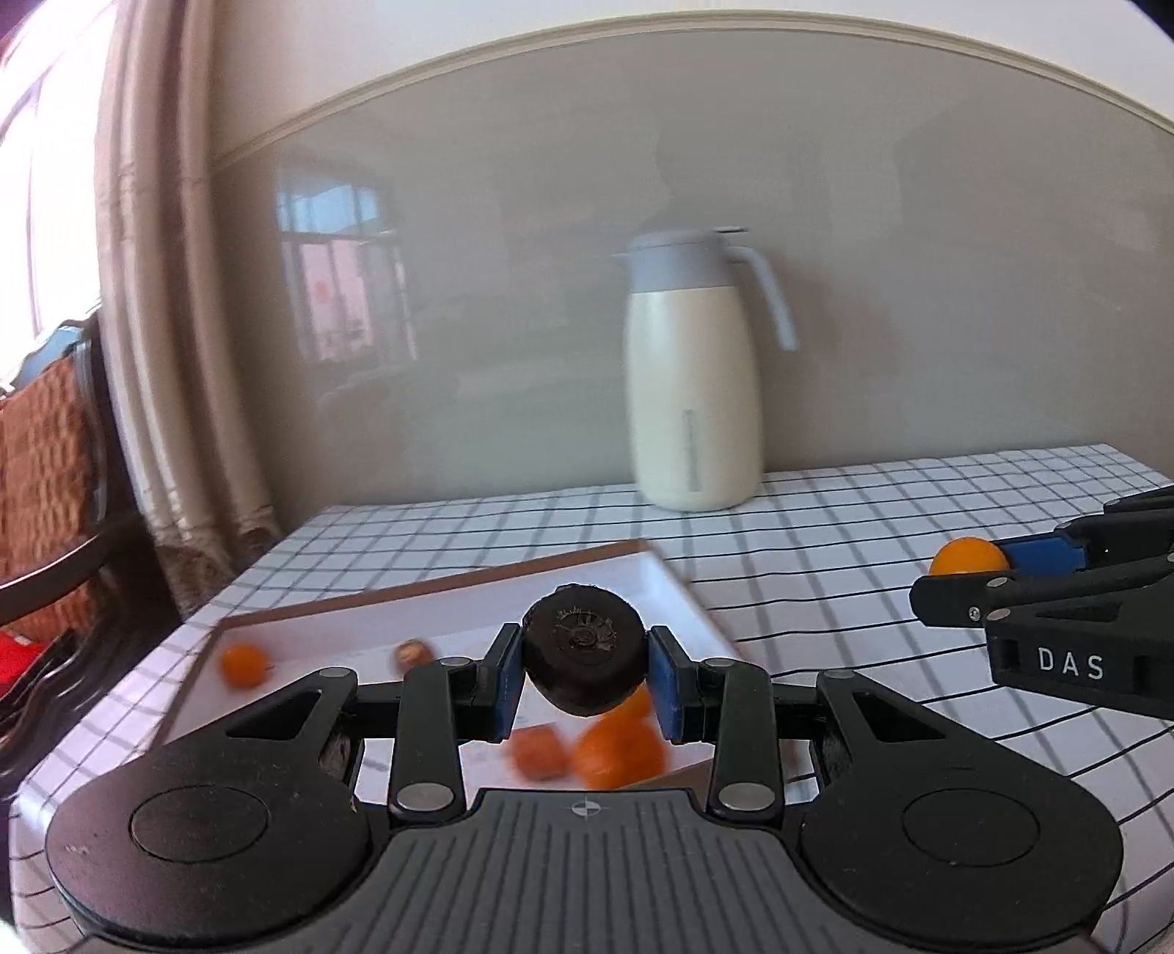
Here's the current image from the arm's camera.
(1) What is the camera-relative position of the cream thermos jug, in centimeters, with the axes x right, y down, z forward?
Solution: (9.9, -8.9, 49.2)
